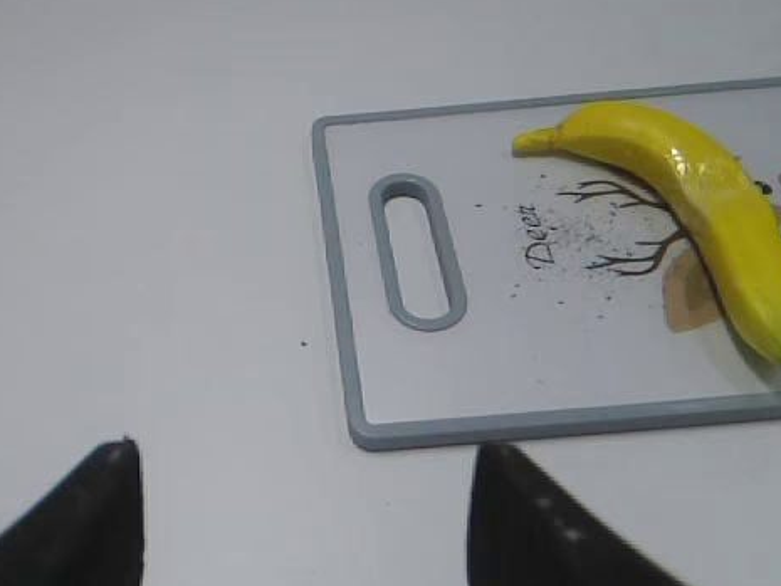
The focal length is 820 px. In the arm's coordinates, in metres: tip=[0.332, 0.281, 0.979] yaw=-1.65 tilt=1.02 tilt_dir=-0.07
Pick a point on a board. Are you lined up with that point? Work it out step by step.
Board: pixel (538, 387)
Spot straight below the gripper: below the picture
Offset right in the picture ≈ 0.110 m
Offset up in the picture ≈ 0.152 m
Picture right, in the arm's axes = (cos(yaw), sin(yaw)) = (cos(-1.65), sin(-1.65)) = (-0.079, -0.997)
Picture up, in the arm's axes = (-sin(yaw), cos(yaw)) = (0.997, -0.079)
Move = offset right * picture right + offset up * picture up = 0.110 * (-0.079, -0.997) + 0.152 * (0.997, -0.079) = (0.143, -0.122) m
New position = tip + move = (0.332, 0.281) + (0.143, -0.122) = (0.475, 0.159) m
Length of the move = sqrt(0.143^2 + (-0.122)^2) = 0.188 m
Lined up (within 0.02 m)? 0.188 >= 0.02, so no
